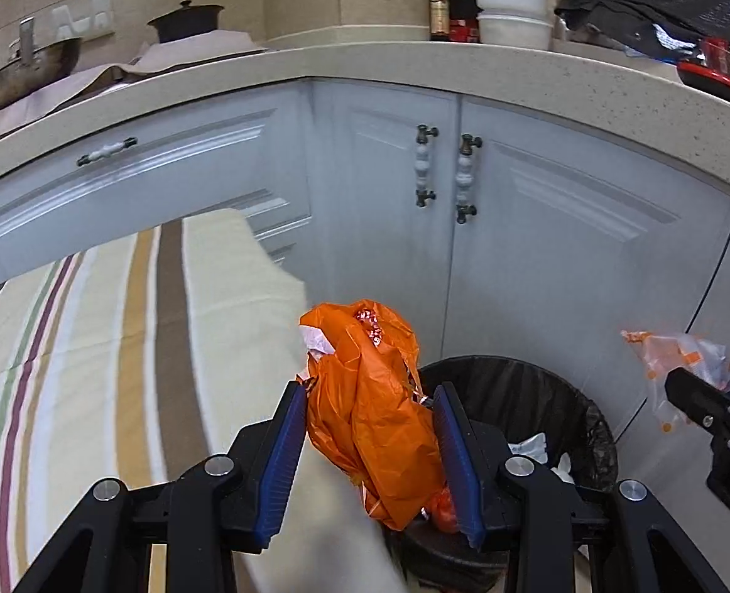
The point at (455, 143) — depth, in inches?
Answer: 18.2 inches
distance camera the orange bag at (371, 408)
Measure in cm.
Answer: 11.3 centimeters
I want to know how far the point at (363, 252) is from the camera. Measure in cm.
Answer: 79.9 centimeters
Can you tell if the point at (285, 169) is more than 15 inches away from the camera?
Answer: yes
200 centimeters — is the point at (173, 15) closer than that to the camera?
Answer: yes
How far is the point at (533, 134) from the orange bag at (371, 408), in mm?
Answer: 368 millimeters
